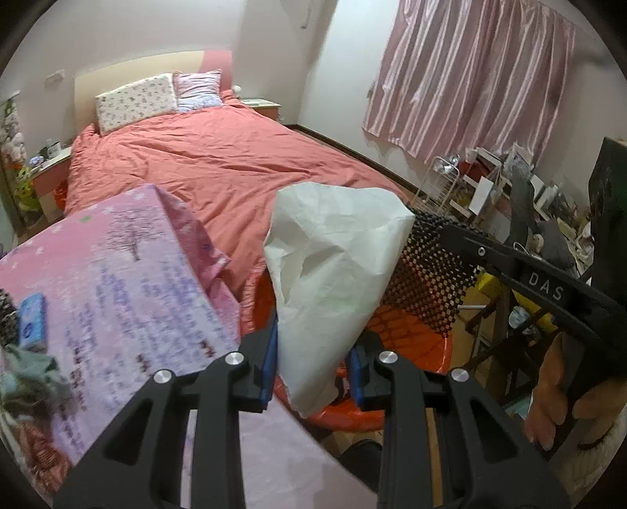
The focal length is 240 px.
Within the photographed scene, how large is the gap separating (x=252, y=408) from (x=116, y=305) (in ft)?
0.780

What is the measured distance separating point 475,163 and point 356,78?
5.205 ft

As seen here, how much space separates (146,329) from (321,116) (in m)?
3.008

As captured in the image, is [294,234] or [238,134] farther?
[238,134]

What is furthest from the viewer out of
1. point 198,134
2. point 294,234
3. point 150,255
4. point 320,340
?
point 198,134

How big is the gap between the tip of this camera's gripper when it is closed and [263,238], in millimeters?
563

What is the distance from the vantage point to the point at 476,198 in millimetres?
1392

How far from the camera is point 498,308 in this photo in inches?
35.45

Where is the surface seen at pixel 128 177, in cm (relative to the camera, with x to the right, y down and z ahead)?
(-78.5, -33.9, 77.3)

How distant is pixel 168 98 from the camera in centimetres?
134.3

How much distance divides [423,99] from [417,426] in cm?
239.6

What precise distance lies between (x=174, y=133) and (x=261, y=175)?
0.821 m

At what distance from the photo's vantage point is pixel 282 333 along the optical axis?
94mm

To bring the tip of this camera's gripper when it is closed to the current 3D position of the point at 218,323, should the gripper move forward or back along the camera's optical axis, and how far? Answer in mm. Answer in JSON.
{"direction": "forward", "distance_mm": 90}

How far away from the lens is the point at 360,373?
7.4 centimetres

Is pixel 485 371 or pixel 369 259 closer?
pixel 369 259

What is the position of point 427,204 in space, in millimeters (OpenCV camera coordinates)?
(1094, -491, 2054)

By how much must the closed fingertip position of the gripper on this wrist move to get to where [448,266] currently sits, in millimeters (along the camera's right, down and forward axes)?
(96, -28, 19)

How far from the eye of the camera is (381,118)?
205.7 cm

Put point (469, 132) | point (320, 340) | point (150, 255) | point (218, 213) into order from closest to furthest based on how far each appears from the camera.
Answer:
point (320, 340) < point (150, 255) < point (218, 213) < point (469, 132)

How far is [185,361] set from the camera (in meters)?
0.185

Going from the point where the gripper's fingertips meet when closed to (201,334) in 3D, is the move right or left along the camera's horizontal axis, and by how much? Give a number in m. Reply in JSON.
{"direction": "left", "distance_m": 0.107}

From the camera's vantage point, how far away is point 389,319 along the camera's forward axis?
1.276ft

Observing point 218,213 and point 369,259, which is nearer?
point 369,259

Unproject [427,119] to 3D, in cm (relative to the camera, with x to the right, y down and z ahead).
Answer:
(104.6, -123.7, 174.5)

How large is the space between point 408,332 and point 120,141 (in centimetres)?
174.3

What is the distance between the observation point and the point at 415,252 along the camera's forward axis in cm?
16.7
